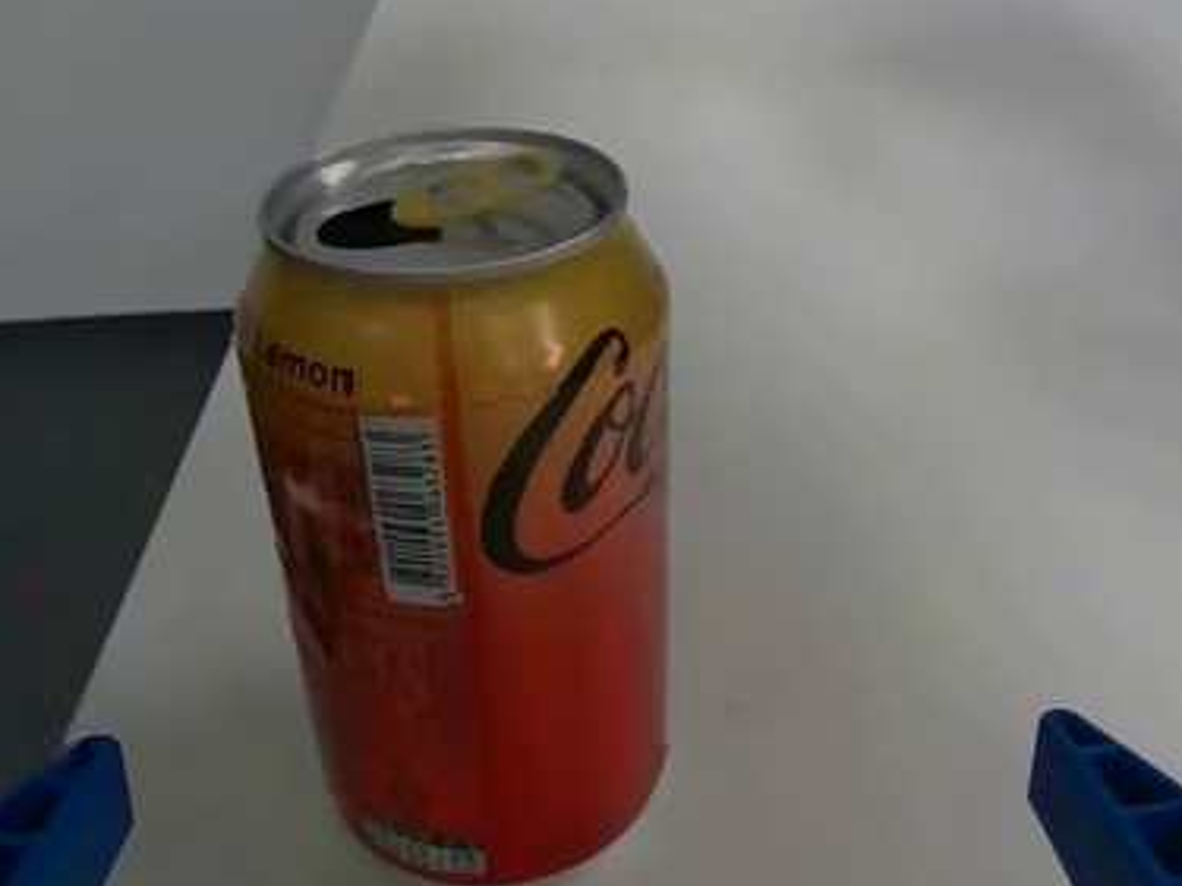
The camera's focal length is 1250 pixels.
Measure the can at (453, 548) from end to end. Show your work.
True size ~ 12.8 cm
Edge pixels: (453, 134), (453, 884)
Size in the image = 884 - 134 = 750 px
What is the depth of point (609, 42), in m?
0.681
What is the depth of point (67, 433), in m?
1.756
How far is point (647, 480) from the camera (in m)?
0.190
